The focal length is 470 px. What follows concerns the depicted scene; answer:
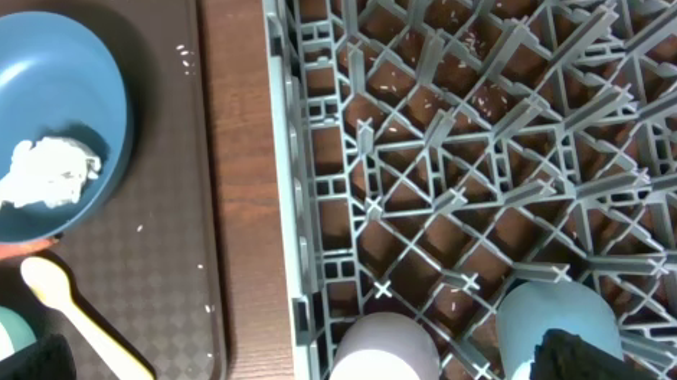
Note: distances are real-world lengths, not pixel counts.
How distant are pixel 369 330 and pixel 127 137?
248mm

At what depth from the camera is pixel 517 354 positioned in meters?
0.284

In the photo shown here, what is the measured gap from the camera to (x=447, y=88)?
1.298ft

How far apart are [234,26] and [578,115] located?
0.295m

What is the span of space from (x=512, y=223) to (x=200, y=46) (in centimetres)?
31.0

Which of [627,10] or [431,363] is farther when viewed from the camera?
[627,10]

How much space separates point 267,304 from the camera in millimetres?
387

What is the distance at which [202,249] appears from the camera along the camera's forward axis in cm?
39.4

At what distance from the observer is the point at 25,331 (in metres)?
0.378

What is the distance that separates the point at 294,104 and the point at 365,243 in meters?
0.127

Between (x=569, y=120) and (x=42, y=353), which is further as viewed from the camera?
(x=569, y=120)

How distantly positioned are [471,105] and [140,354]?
34.8 cm

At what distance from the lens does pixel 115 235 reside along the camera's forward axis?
0.401m

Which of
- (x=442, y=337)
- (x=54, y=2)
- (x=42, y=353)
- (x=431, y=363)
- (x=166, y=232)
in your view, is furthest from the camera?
(x=54, y=2)

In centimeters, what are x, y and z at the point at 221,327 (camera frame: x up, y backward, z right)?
(-11.4, -37.8, -9.8)

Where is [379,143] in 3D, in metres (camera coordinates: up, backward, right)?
(0.038, -0.390, 0.033)

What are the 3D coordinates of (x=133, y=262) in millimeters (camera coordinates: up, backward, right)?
(-64, -396, -181)

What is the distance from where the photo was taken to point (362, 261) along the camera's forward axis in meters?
0.382

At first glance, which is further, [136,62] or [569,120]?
[136,62]

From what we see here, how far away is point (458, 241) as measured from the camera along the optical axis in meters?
0.381

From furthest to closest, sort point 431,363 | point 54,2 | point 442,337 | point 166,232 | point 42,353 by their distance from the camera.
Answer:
point 54,2, point 166,232, point 442,337, point 431,363, point 42,353

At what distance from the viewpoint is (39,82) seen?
420mm

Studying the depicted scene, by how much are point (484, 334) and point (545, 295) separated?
7.3 centimetres
